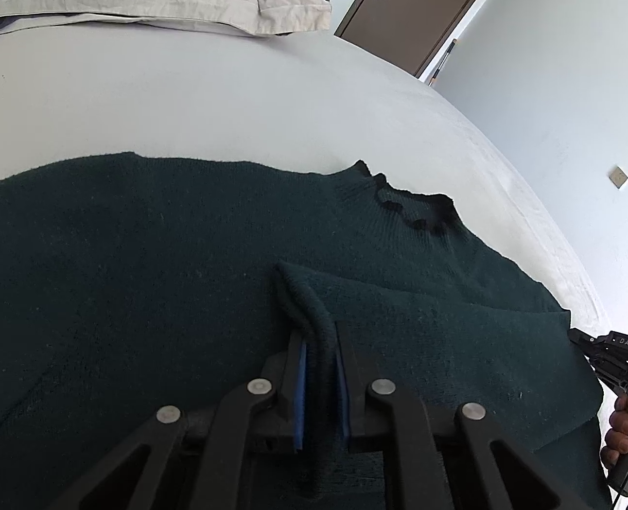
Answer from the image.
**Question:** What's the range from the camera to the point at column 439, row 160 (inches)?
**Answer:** I'd say 15.2in.

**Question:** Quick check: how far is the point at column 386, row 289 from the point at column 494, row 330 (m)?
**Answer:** My estimate is 0.100m.

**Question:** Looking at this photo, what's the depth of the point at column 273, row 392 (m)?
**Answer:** The point at column 273, row 392 sits about 0.076m away.

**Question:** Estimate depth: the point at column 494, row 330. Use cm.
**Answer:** That's 18.3cm.

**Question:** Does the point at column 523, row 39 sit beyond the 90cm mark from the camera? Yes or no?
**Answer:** Yes

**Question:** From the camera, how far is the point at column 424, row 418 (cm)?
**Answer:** It's roughly 6.3cm from the lens.

